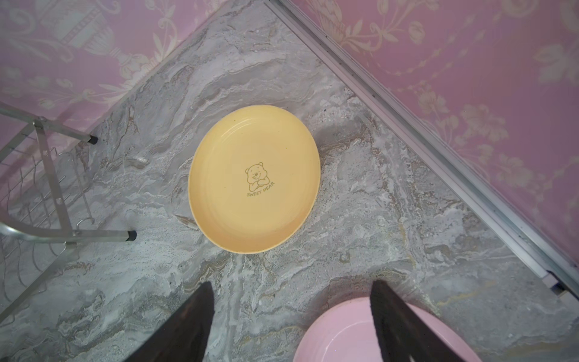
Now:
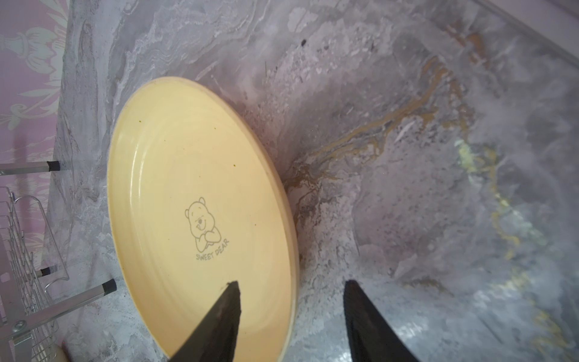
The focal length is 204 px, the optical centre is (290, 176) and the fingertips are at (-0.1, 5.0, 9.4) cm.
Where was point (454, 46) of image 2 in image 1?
[369, 122]
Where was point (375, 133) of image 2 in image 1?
[347, 142]
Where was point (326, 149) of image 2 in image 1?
[329, 145]
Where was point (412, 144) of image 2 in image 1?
[358, 146]
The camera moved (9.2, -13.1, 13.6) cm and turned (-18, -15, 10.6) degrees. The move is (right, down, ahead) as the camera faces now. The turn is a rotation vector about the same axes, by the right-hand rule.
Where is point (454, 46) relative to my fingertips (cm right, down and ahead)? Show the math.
Match in image 1: (369, 122)
Lens distortion: small, but non-square pixels can throw off triangulation
Depth by eye ≈ 7.9 cm
Right of the camera ≈ 6.4 cm
Down from the camera ≈ -4.8 cm
Offset = (right, down, depth) - fingertips = (6.4, -4.8, 7.9) - (-0.1, 5.0, 9.4) = (6.5, -9.8, -1.5) cm
Would closing now pinch that exact spot? no
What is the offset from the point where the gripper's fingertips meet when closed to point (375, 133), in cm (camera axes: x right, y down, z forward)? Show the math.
Match in image 1: (347, 142)
Lens distortion: small
Corrected for the turn = (347, 142) rotated by (18, 15, -10.6) degrees = (407, 42)
Parallax in y = 42 - 133 = -91 px
Pixels from centre = 42 - 176 = -134 px
Depth = (focal length × move down - pixels from centre × move ahead) / parallax = (204 × (-13.1) - (-134) × 13.6) / (-91) = (-2672.4 - (-1822.4)) / (-91) = -850 / (-91) = 9.3 cm
Right of the camera ≈ 3.9 cm
Down from the camera ≈ -1.8 cm
Offset = (right, down, depth) - fingertips = (3.9, -1.8, 9.3) - (-0.1, 5.0, 9.4) = (4.0, -6.8, -0.1) cm
Would closing now pinch that exact spot? no
